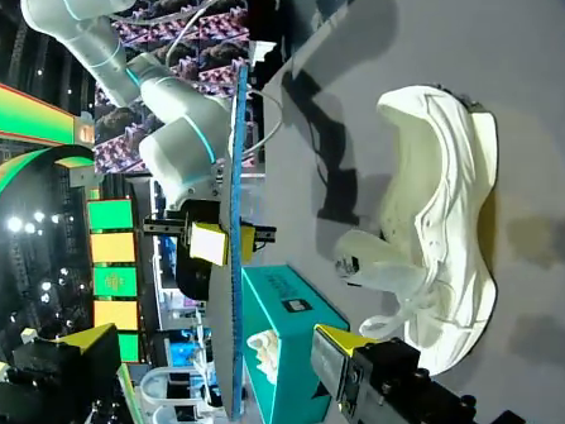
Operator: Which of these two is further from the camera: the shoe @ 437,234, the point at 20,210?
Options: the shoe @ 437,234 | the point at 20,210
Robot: the point at 20,210
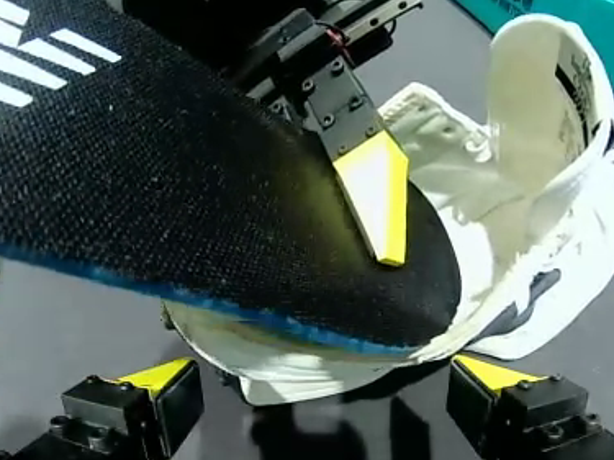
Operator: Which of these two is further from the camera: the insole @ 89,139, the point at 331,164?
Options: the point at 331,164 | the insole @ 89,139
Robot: the point at 331,164
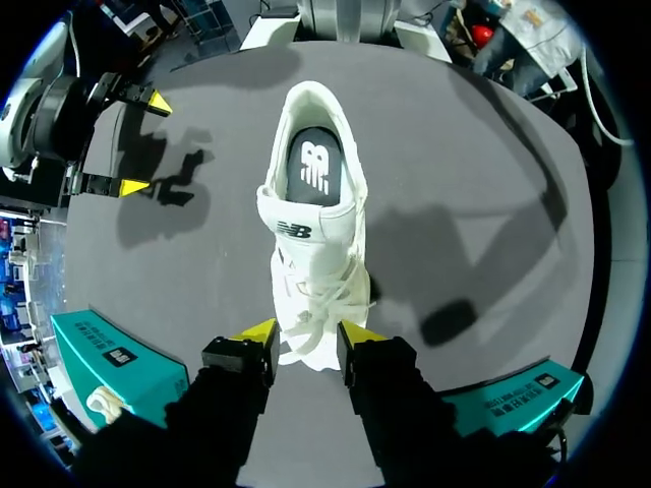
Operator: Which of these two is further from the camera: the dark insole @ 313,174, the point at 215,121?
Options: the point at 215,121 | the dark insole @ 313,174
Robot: the point at 215,121
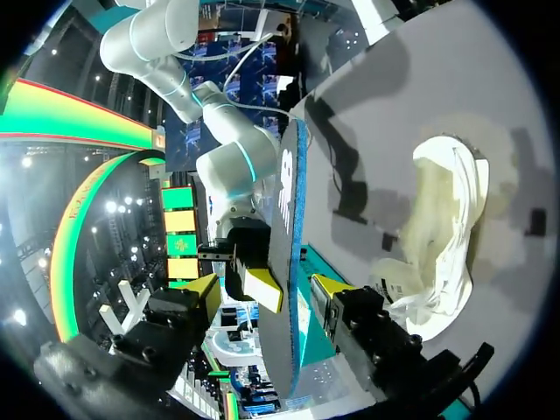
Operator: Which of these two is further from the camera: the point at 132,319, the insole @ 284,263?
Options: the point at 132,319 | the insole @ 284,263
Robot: the point at 132,319
